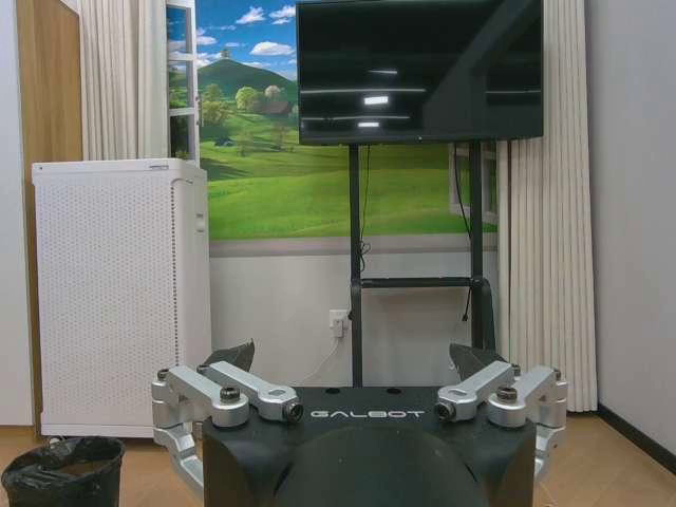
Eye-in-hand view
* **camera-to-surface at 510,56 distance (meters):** 1.60
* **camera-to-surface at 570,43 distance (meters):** 1.66
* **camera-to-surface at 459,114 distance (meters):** 1.62
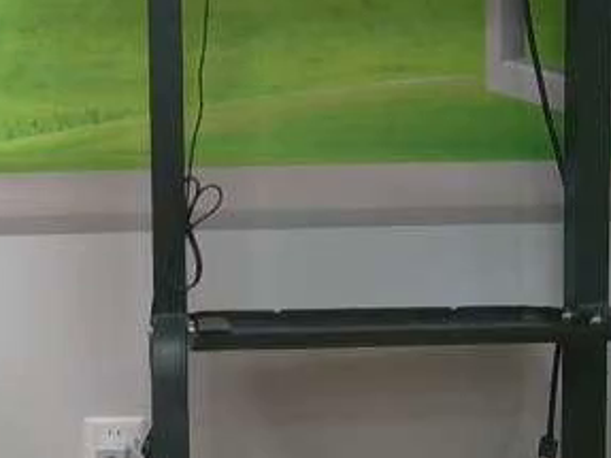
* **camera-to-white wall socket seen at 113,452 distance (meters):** 1.09
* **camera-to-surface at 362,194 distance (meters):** 1.16
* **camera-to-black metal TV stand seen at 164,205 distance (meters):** 0.99
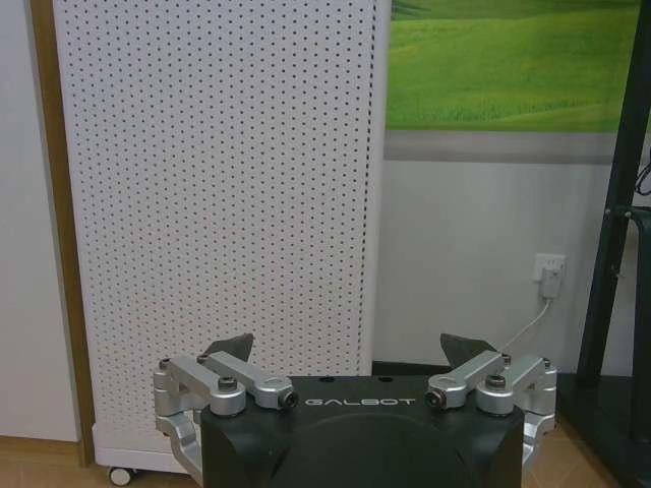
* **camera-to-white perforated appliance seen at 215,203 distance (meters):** 0.69
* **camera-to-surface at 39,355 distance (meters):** 0.81
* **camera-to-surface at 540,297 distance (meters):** 1.18
